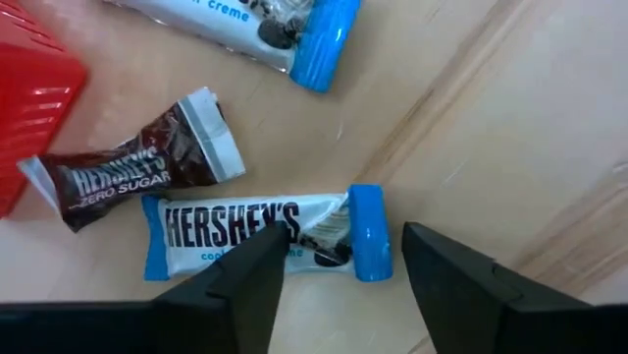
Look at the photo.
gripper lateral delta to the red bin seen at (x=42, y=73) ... left 10.4 cm
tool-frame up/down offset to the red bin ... up 5.3 cm
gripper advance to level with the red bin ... 1.6 cm
